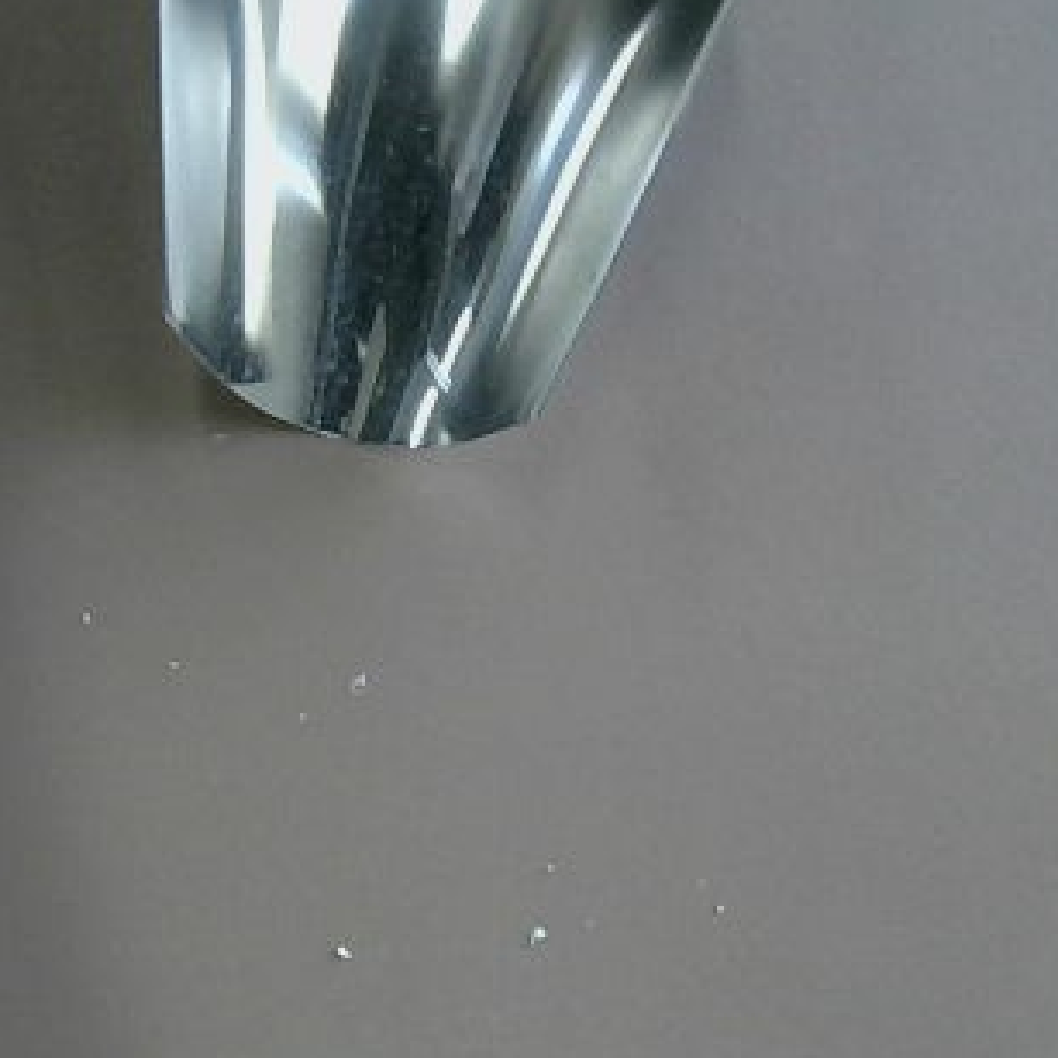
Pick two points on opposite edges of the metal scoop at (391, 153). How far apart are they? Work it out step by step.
Actual span ≈ 8.4 cm
Edge pixels: (167, 153), (659, 153)
Span in pixels = 659 - 167 = 492 px
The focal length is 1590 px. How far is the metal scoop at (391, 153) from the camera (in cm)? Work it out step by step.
Depth = focal length × actual span / span in pixels = 1590 × 8.4 / 492 = 27.1 cm
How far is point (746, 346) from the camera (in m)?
0.31
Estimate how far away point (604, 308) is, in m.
0.30
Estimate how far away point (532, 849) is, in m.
0.32
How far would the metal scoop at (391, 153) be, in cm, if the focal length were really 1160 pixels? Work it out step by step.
Depth = focal length × actual span / span in pixels = 1160 × 8.4 / 492 = 19.8 cm
